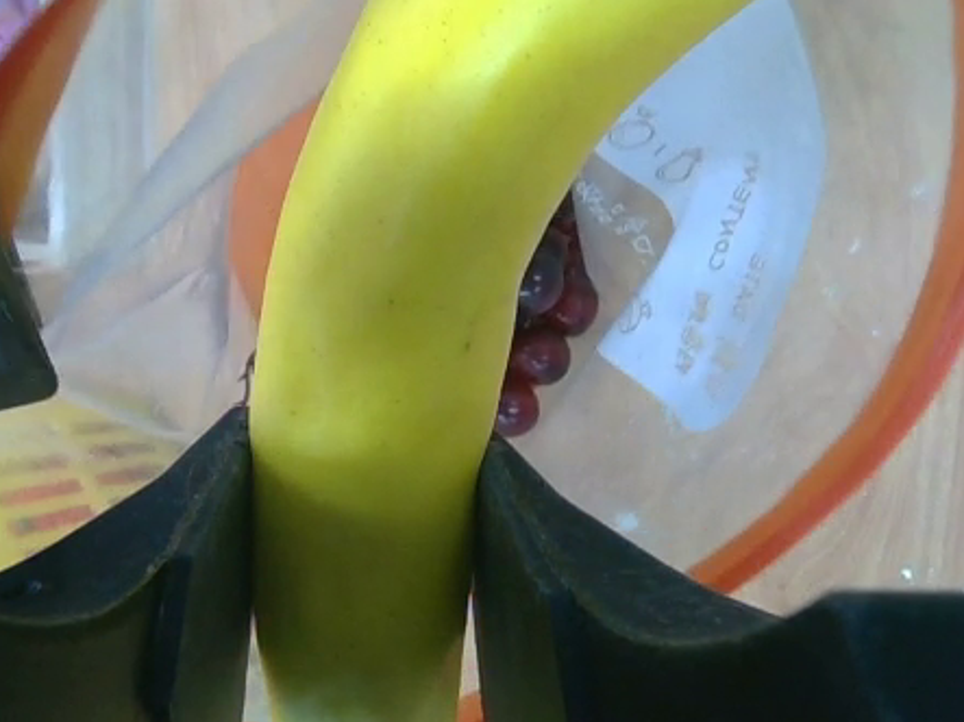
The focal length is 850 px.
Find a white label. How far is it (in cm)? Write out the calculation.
Pixel: (719, 142)
Endpoints: (602, 160), (809, 234)
Apparent size = √((809 − 602)² + (234 − 160)²) = 220 px
Actual size ≈ 6.6 cm
Distance = focal length × actual size ÷ apparent size = 850 × 6.6 ÷ 220 = 25.5 cm
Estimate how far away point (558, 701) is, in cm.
7.0
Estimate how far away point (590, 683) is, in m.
0.061
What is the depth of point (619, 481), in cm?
29.5
